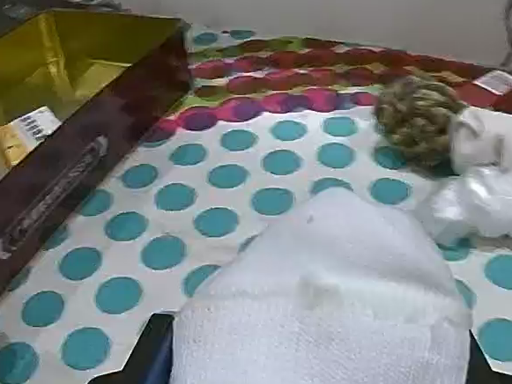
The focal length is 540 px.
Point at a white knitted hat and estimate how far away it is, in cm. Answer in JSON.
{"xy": [322, 340], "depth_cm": 8.1}
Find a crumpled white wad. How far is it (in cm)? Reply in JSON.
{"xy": [495, 177], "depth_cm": 27.3}
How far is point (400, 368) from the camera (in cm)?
7.9
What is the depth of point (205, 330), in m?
0.09
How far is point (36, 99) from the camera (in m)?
0.40
